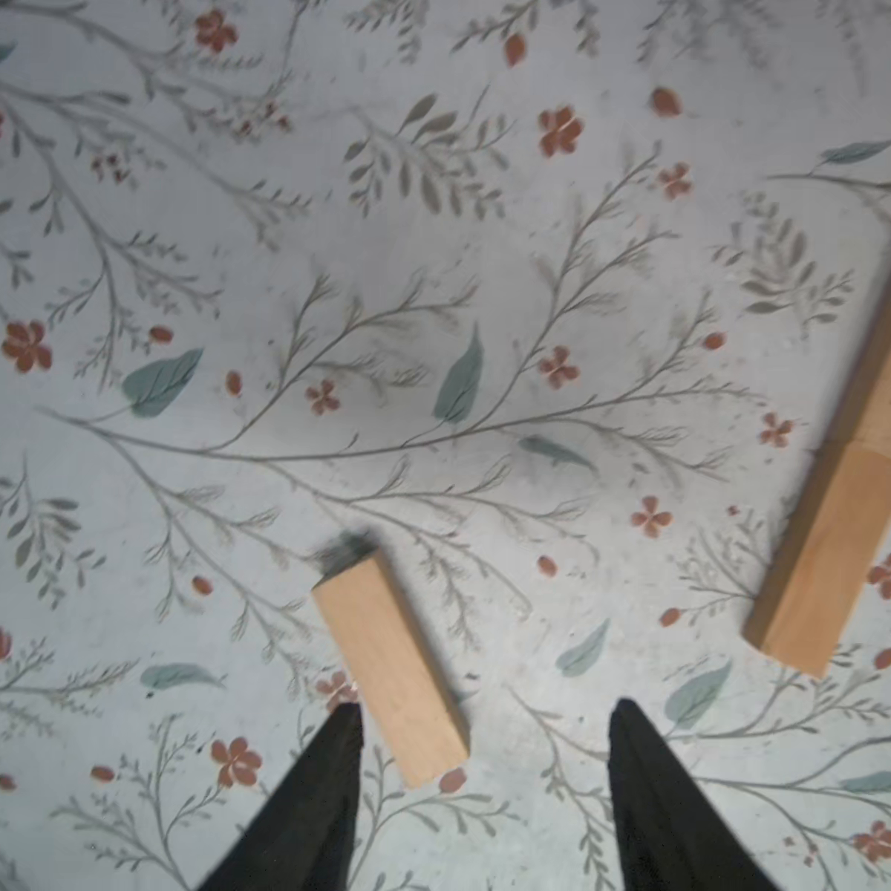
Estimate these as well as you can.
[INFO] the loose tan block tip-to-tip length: 8 centimetres
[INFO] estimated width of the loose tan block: 3 centimetres
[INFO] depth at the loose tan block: 17 centimetres
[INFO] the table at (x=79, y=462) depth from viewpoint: 18 centimetres
